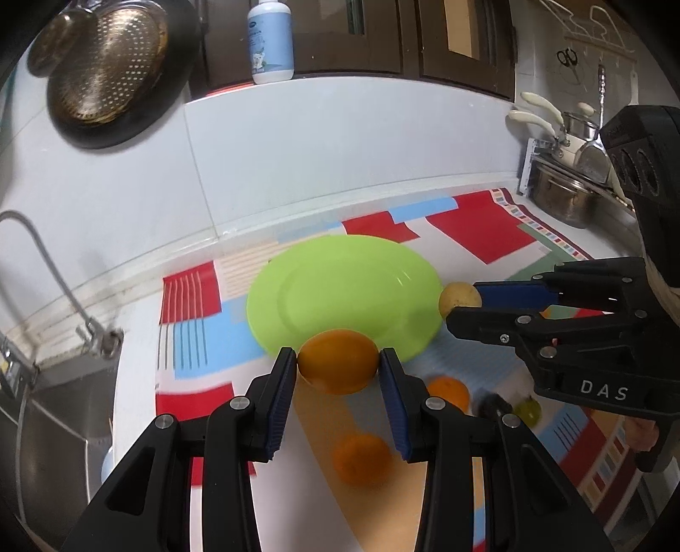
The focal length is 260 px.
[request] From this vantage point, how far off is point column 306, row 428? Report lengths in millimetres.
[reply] 190
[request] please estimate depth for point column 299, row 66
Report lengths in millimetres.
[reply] 292
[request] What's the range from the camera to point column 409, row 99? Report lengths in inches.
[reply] 12.9
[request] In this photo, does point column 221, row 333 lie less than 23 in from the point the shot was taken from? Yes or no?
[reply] Yes.
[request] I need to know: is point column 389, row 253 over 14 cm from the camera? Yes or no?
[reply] Yes.
